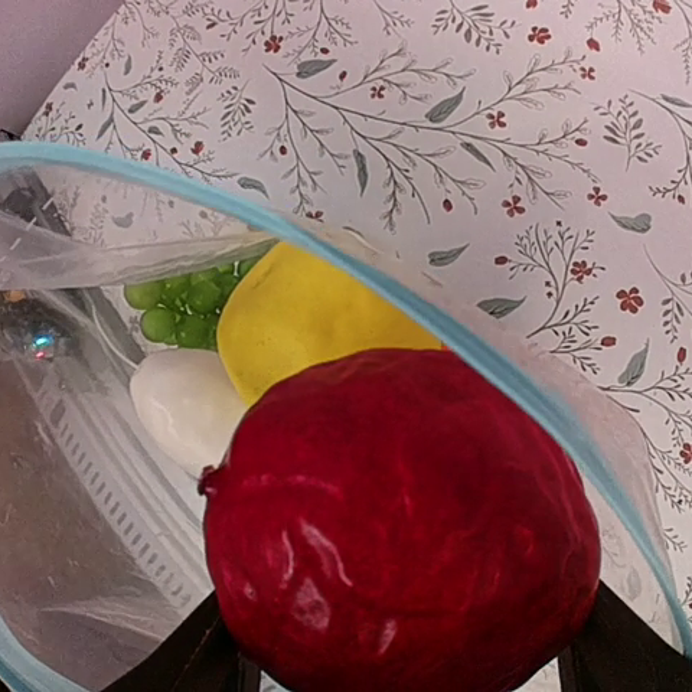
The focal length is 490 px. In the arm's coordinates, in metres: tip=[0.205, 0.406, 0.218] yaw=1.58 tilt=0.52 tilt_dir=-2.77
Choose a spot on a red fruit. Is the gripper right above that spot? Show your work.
Red fruit: at (402, 539)
Spot straight below the gripper: (409, 594)
Offset right in the image ≈ 0.006 m
Offset up in the image ≈ 0.025 m
Image right, in the arm's axes = (cos(yaw), sin(yaw)) = (cos(1.58), sin(1.58)) = (-0.009, 1.000)
Image up, in the arm's axes = (-sin(yaw), cos(yaw)) = (-1.000, -0.009)
Move = offset right · image right + offset up · image up = 0.006 · (-0.009, 1.000) + 0.025 · (-1.000, -0.009) = (-0.025, 0.006) m
New position = tip + move = (0.205, 0.406) + (-0.025, 0.006) = (0.180, 0.412) m
Length of the move = √((-0.025)² + 0.006²) = 0.026 m
Lined up (within 0.02 m)? 0.026 ≥ 0.02, so no
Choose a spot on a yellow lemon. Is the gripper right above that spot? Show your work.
Yellow lemon: at (296, 316)
Spot straight below the gripper: (409, 594)
Offset right in the image ≈ -0.038 m
Offset up in the image ≈ 0.062 m
Image right, in the arm's axes = (cos(yaw), sin(yaw)) = (cos(1.58), sin(1.58)) = (-0.009, 1.000)
Image up, in the arm's axes = (-sin(yaw), cos(yaw)) = (-1.000, -0.009)
Move = offset right · image right + offset up · image up = -0.038 · (-0.009, 1.000) + 0.062 · (-1.000, -0.009) = (-0.062, -0.039) m
New position = tip + move = (0.205, 0.406) + (-0.062, -0.039) = (0.143, 0.367) m
Length of the move = √((-0.062)² + (-0.039)²) = 0.073 m
Lined up (within 0.02 m)? 0.073 ≥ 0.02, so no
